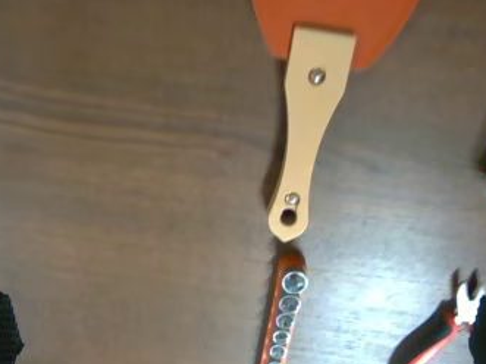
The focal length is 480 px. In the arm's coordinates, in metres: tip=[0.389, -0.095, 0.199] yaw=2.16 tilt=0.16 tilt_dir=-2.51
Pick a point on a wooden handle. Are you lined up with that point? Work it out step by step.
Wooden handle: at (323, 47)
Going straight down, the gripper lands at: (243, 111)
Gap right in the image ≈ 0.044 m
Gap up in the image ≈ 0.040 m
Image right, in the arm's axes = (cos(yaw), sin(yaw)) = (cos(2.16), sin(2.16)) = (-0.556, 0.831)
Image up, in the arm's axes = (-sin(yaw), cos(yaw)) = (-0.831, -0.556)
Move = gap right × image right + gap up × image up = 0.044 × (-0.556, 0.831) + 0.040 × (-0.831, -0.556) = (-0.058, 0.014) m
New position = tip + move = (0.389, -0.095) + (-0.058, 0.014) = (0.331, -0.081) m
Distance to move = √((-0.058)² + 0.014²) = 0.060 m
Lined up (within 0.02 m)? 0.060 ≥ 0.02, so no
